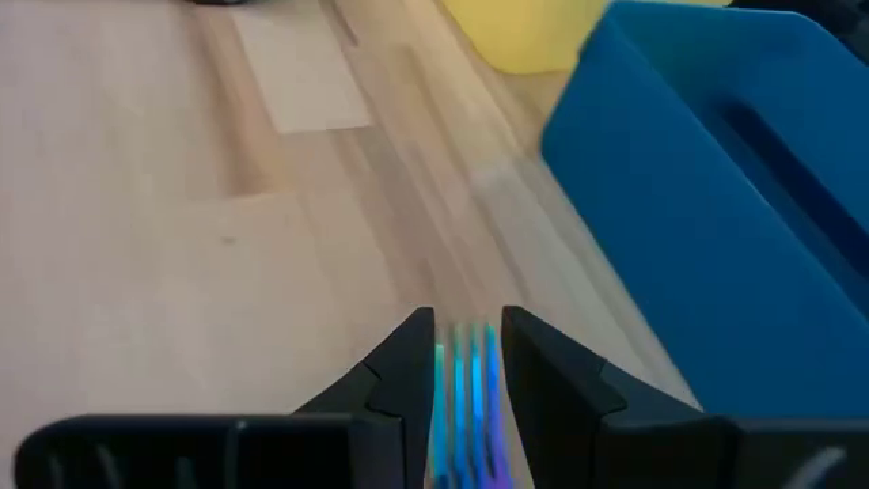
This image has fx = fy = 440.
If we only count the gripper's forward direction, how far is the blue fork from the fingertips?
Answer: Around 0.8 inches
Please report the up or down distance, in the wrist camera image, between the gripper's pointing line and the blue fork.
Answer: Down: 1.4 inches
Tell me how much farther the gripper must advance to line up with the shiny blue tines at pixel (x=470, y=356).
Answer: Around 1.2 inches
